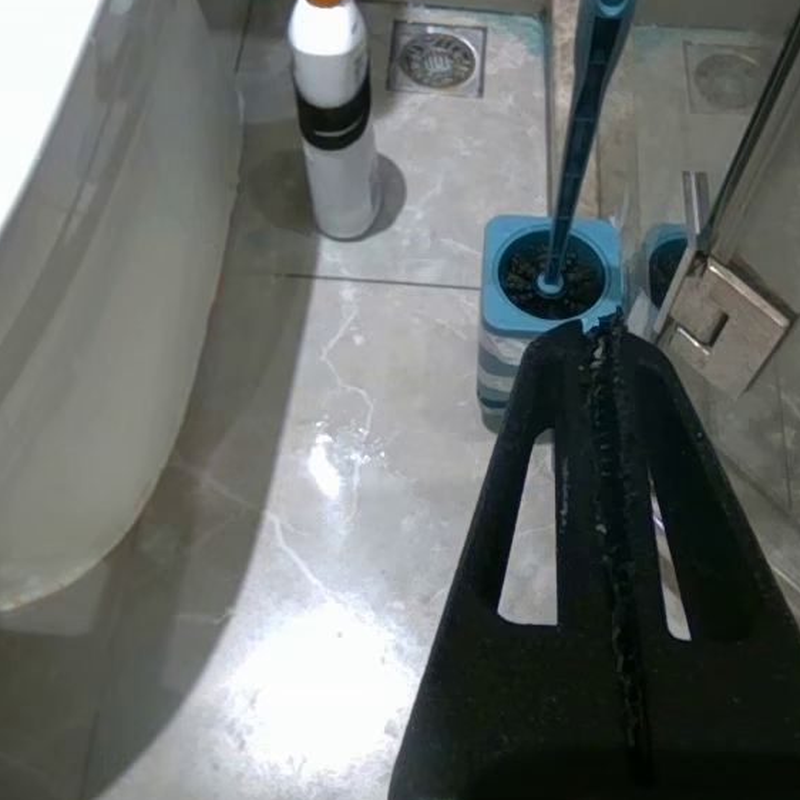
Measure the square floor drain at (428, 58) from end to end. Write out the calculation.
Actual span ~ 9.5 cm
Endpoints: (390, 56), (482, 62)
Span in the image = sqrt((482 - 390)**2 + (62 - 56)**2) = 92 px
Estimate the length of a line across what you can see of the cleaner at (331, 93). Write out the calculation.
Actual span ~ 5.7 cm
Endpoints: (296, 97), (370, 90)
Span in the image = sqrt((370 - 296)**2 + (97 - 90)**2) = 74 px
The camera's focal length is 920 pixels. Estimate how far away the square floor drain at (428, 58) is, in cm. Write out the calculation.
Distance = focal length * actual span / span in the image = 920 * 9.5 / 92 = 95.0 cm
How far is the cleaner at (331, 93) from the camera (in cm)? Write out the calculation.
Distance = focal length * actual span / span in the image = 920 * 5.7 / 74 = 70.9 cm
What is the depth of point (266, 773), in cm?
64.8
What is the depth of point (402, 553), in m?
0.720
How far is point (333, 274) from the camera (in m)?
0.823
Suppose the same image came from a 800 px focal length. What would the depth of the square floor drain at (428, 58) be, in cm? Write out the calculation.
Distance = focal length * actual span / span in the image = 800 * 9.5 / 92 = 82.6 cm
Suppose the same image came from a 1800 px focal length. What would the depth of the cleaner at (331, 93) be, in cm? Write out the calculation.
Distance = focal length * actual span / span in the image = 1800 * 5.7 / 74 = 138.6 cm
